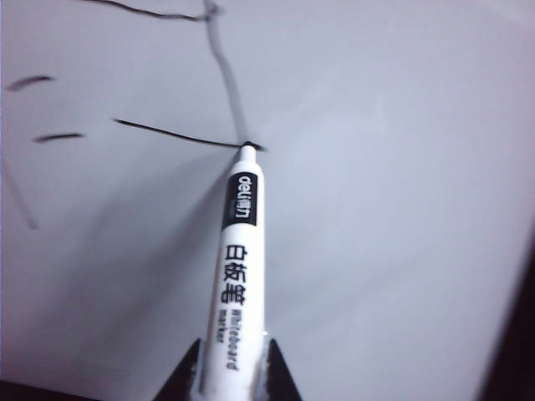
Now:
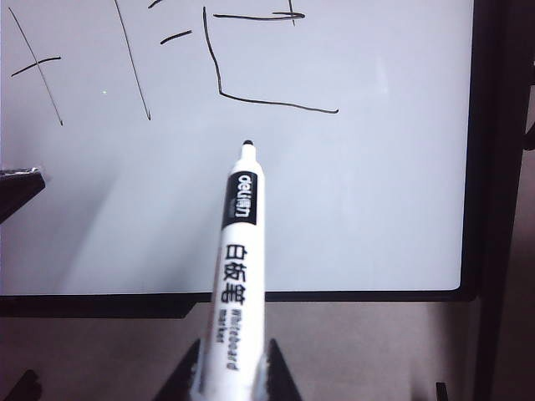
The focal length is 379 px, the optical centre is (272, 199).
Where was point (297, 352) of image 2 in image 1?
hidden
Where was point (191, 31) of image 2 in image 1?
[83, 134]
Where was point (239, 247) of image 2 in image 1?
moved
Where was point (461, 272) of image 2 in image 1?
out of view
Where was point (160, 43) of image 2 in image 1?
[37, 141]
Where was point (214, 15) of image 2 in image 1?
[119, 120]
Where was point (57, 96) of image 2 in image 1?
out of view
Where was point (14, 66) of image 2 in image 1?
out of view
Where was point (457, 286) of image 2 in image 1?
out of view
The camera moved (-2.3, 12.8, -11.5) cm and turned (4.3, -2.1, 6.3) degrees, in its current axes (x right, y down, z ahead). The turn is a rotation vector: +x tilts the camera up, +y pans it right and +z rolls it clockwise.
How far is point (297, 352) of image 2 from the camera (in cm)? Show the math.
Same point in image 1: hidden, so can't triangulate
Depth by eye: about 118.3 cm
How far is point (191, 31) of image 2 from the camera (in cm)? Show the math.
Same point in image 1: (83, 134)
Lens distortion: small
Corrected for the turn = (83, 134) rotated by (-4.3, 2.1, -6.3) degrees = (97, 184)
Disparity in y = 184 - 31 = 153 px
Pixels from centre = 184 - 199 = -15 px
Depth = (focal length * move down - pixels from centre * move ahead) / disparity = (379 * 12.8 - (-15) * (-11.5)) / 153 = (4851.2 - 172.5) / 153 = 4678.7 / 153 = 30.6 cm
